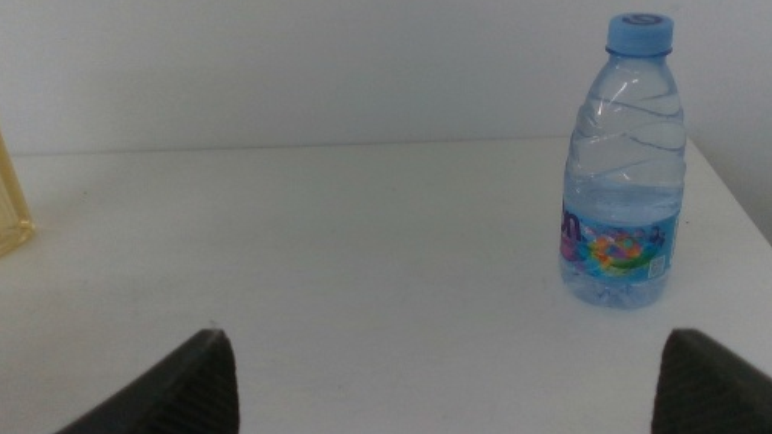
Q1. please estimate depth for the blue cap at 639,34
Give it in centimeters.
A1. About 33.2 cm.

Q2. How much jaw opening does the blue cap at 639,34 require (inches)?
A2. About 1.1 in.

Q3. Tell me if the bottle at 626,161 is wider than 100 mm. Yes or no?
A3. No.

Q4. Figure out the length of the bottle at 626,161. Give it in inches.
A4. About 6.5 in.

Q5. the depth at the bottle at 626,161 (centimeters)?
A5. About 36.2 cm.

